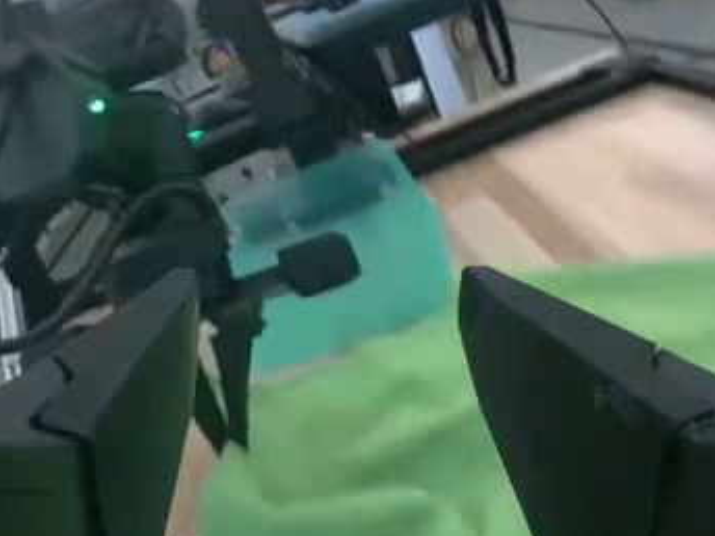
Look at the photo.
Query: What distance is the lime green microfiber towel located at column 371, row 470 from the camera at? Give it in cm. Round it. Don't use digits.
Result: thirty-six centimetres
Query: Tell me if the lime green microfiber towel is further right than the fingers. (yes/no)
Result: yes
